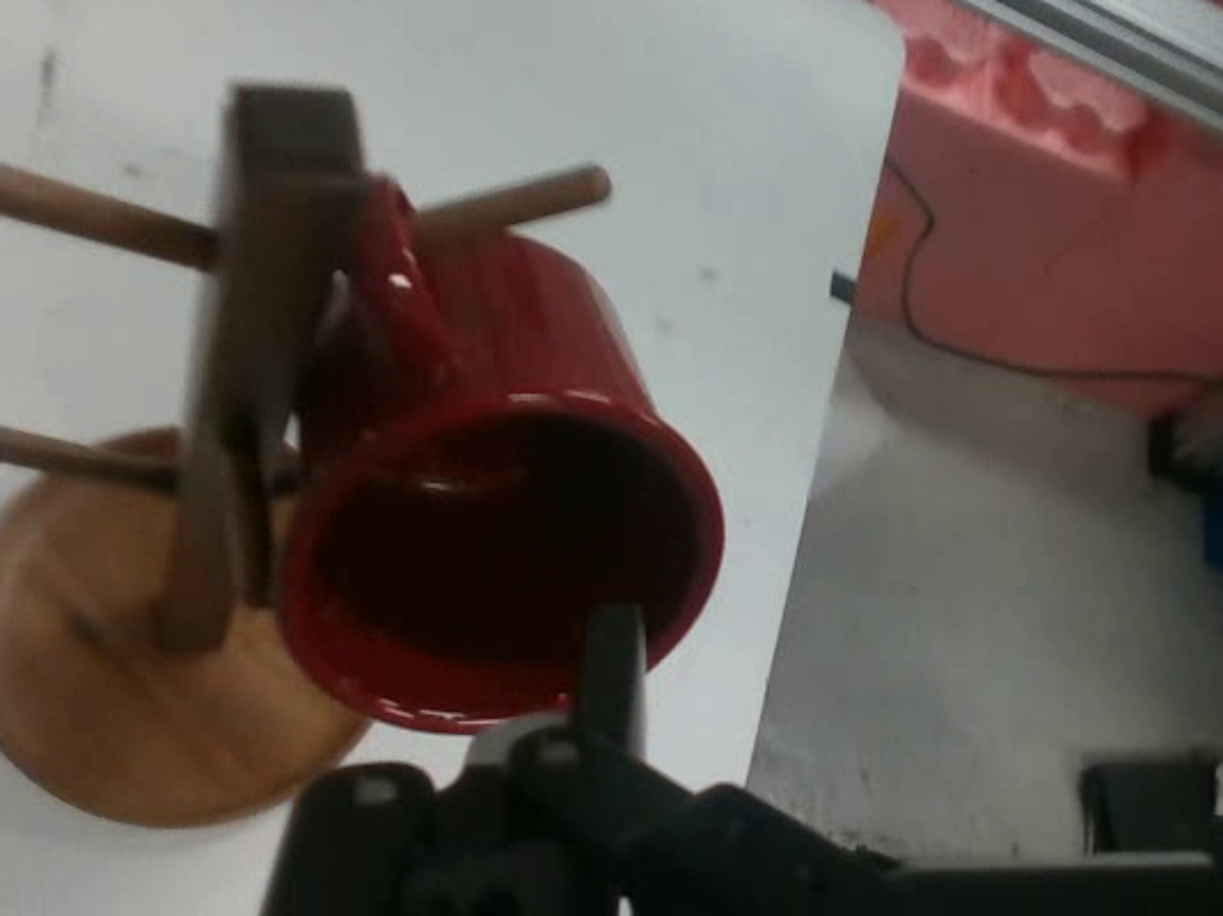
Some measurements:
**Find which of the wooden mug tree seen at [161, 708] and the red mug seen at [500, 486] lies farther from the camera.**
the wooden mug tree

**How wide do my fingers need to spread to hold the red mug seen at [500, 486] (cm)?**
about 10.3 centimeters

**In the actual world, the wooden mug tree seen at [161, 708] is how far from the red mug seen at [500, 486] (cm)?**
about 17.7 centimeters

